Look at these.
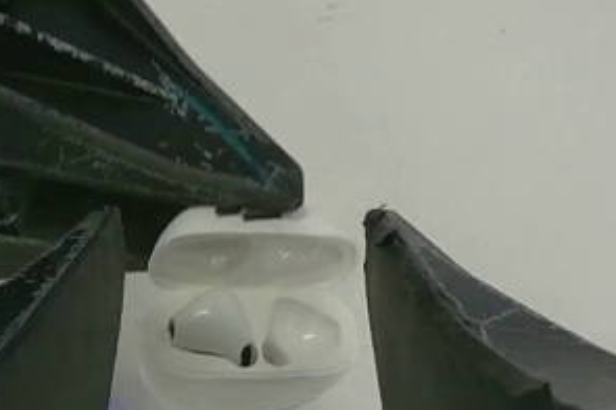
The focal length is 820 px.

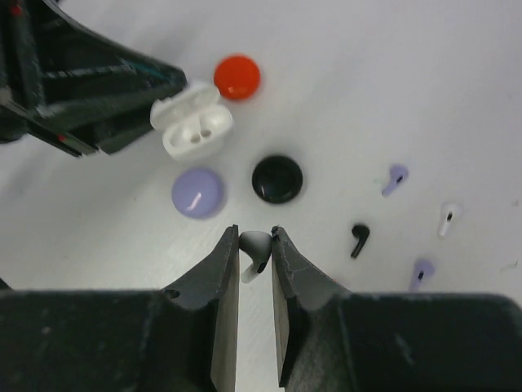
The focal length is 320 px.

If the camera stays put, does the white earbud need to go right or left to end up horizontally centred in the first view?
right
